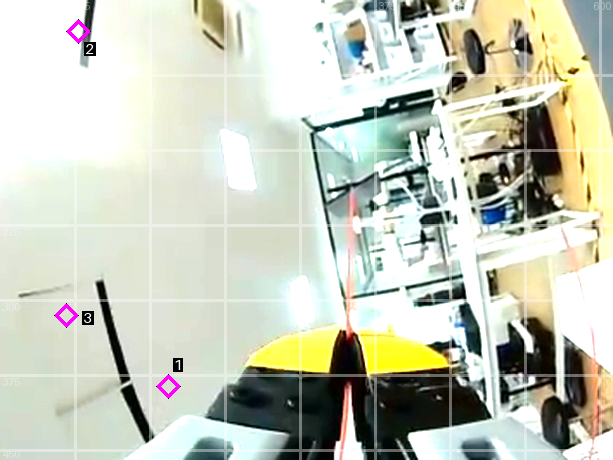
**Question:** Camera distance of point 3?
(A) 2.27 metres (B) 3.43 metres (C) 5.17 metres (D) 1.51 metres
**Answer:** (D) 1.51 metres

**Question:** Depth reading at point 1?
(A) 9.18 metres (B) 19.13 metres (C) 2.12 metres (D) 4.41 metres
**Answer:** (C) 2.12 metres

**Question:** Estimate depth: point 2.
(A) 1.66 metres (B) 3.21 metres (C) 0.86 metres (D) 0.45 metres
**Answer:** (A) 1.66 metres

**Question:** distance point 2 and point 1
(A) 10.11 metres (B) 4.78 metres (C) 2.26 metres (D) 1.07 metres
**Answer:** (C) 2.26 metres

